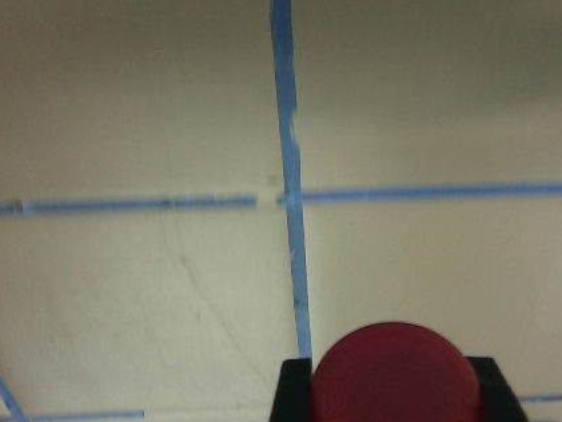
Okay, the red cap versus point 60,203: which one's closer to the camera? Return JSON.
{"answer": "red cap"}
